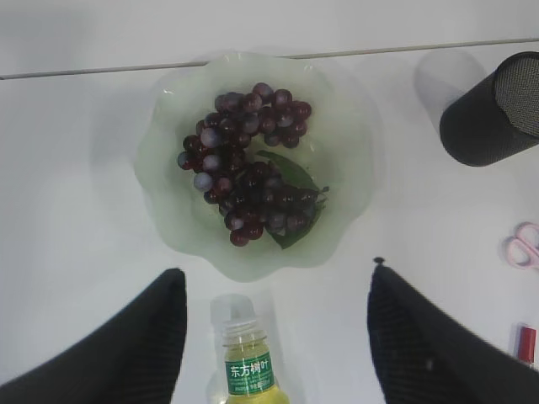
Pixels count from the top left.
[INFO] forward end effector travel left to the plate at (168, 219): 0.239 metres
[INFO] the grapes at (248, 181) left/right of gripper: Left
[INFO] the bottle at (243, 357) or the pen holder at (492, 114) closer to end-of-arm tool: The bottle
[INFO] forward distance from the jaw tips along the gripper's pointing direction to the grapes at (248, 181): 0.254 metres
